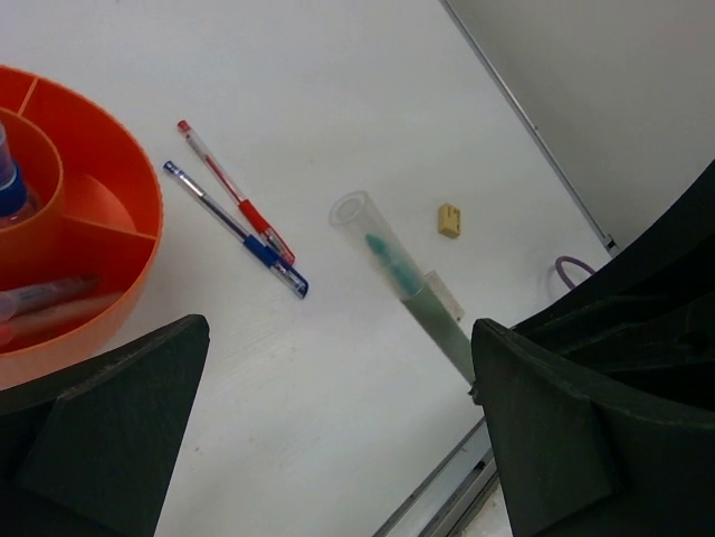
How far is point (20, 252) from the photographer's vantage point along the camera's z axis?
17.9 centimetres

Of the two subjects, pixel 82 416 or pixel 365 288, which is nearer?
pixel 82 416

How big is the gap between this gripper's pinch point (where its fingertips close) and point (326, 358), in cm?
20.2

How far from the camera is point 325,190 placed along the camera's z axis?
1.338 feet

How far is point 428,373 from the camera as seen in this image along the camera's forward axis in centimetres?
38.8

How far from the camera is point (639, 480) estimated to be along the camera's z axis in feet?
0.202

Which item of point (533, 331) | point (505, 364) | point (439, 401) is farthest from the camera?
point (439, 401)

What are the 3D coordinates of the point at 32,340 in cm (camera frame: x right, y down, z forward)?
(-14.0, 2.9, 18.8)

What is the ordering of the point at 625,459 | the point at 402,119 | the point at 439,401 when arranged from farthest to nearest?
1. the point at 402,119
2. the point at 439,401
3. the point at 625,459

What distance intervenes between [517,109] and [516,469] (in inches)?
26.30

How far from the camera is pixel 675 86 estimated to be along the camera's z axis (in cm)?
59.9

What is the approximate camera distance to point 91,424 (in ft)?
0.278

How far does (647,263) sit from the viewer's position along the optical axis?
153 mm

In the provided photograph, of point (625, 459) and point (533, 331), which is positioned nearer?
point (625, 459)

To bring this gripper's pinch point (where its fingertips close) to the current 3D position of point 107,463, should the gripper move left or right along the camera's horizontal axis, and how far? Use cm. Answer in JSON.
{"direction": "left", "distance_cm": 4.6}

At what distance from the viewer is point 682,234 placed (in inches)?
5.76

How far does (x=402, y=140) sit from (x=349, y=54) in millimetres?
120

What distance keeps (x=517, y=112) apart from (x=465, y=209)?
26.6 centimetres

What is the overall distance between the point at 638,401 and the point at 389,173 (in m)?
0.403

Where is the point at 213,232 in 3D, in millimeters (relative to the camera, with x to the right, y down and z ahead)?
(-107, -33, 336)

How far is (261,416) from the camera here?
303 millimetres

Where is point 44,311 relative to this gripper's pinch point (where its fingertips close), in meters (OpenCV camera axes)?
(-0.135, 0.000, 0.047)

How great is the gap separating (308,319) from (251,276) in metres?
0.056

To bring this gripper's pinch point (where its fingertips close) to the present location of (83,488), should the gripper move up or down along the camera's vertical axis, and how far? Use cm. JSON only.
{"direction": "down", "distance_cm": 2.4}

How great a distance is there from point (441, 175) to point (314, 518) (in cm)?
37.1

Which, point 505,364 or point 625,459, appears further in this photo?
point 505,364

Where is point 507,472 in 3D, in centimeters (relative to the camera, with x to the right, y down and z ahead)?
(4.1, 5.2, 11.3)
